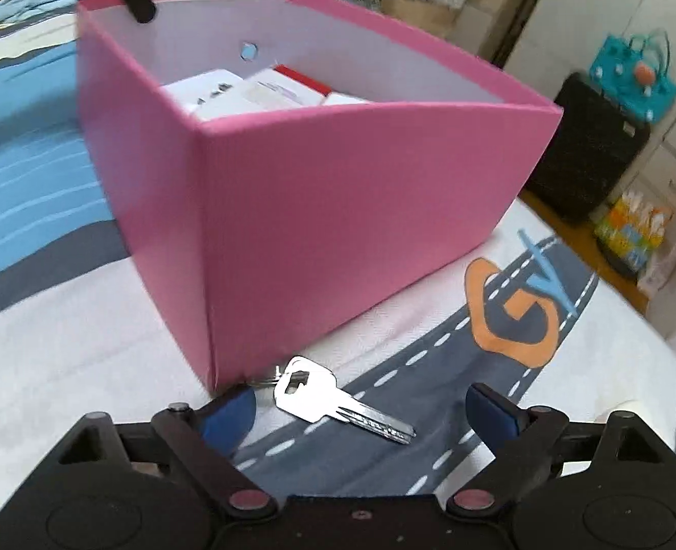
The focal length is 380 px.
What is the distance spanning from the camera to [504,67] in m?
1.317

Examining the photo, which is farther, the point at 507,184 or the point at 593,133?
the point at 593,133

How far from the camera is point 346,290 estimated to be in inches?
5.99

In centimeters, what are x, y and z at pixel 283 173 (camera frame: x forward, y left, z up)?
(8.5, 1.3, 2.3)

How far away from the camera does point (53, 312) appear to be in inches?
5.62

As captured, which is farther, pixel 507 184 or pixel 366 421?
pixel 507 184

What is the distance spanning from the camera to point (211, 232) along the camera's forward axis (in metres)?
0.084

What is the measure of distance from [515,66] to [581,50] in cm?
30.1

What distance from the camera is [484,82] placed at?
20.7 centimetres

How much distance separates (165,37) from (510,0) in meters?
1.622

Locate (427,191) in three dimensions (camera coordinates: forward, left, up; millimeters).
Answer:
(135, -32, 31)

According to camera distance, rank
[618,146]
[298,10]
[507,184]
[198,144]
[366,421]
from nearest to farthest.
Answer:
1. [198,144]
2. [366,421]
3. [507,184]
4. [298,10]
5. [618,146]

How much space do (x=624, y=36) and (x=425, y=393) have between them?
1570 millimetres

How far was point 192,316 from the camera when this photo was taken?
0.375 ft

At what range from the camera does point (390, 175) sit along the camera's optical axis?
0.372 feet

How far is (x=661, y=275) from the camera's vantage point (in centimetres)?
109.7

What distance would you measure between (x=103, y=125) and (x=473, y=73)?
0.214 meters

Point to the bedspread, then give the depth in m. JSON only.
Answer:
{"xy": [596, 359], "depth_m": 0.208}
